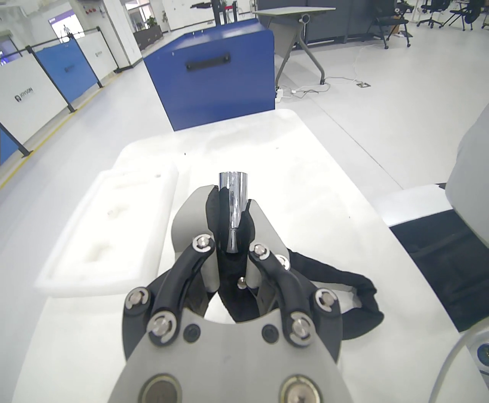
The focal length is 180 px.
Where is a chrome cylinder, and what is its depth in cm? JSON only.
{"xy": [233, 184], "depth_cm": 12.7}
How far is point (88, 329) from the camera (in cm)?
25.3
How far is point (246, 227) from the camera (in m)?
0.115
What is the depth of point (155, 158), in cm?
54.7
